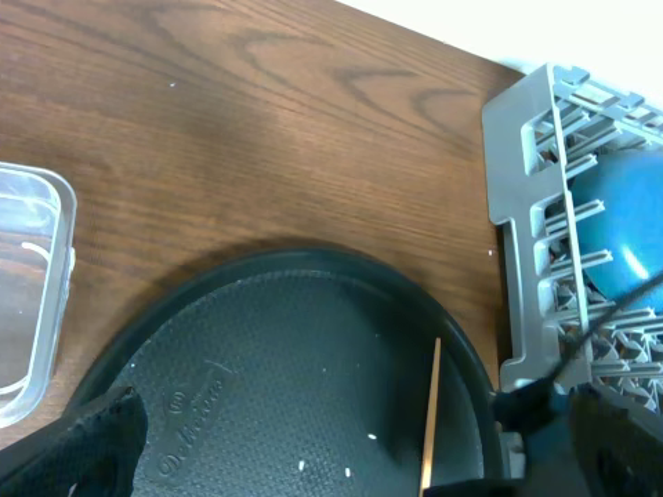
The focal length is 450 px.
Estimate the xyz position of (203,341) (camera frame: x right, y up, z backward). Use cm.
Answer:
(-9.7, -7.1, -34.7)

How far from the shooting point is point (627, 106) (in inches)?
20.73

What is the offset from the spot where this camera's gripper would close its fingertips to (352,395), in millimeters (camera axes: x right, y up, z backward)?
(14, -90, -283)

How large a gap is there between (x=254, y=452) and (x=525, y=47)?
556mm

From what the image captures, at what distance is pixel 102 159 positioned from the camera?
0.360m

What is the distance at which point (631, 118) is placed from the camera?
21.42 inches

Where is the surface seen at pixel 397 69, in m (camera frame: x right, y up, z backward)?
(0.076, 0.206, -0.511)

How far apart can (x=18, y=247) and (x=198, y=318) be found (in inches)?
5.09

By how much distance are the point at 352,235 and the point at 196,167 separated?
0.151 m

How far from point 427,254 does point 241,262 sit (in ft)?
0.629

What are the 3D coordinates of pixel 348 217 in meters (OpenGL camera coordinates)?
(0.017, 0.030, -0.430)

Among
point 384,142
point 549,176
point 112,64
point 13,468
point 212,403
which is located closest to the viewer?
point 13,468

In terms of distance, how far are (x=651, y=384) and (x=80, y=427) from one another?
605mm

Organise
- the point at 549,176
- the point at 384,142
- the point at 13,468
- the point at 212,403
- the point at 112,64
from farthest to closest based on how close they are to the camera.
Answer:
the point at 384,142
the point at 549,176
the point at 112,64
the point at 212,403
the point at 13,468

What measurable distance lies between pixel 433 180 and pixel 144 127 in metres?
0.286

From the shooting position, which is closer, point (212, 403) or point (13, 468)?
point (13, 468)

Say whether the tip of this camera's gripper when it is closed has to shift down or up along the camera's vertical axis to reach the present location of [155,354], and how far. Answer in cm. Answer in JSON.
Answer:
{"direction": "down", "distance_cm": 4.3}

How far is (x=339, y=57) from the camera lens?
483 mm

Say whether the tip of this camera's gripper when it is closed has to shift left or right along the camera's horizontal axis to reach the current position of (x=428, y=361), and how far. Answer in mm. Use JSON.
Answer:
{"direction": "right", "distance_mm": 86}

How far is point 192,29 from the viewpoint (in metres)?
0.424

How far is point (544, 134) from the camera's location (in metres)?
0.462

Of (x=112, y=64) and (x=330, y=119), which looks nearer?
(x=112, y=64)

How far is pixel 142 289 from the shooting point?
34.3 cm

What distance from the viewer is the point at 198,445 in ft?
1.069

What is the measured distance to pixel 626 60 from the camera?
0.564 m

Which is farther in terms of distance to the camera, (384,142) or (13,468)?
(384,142)

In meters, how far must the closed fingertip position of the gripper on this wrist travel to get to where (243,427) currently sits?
0.274
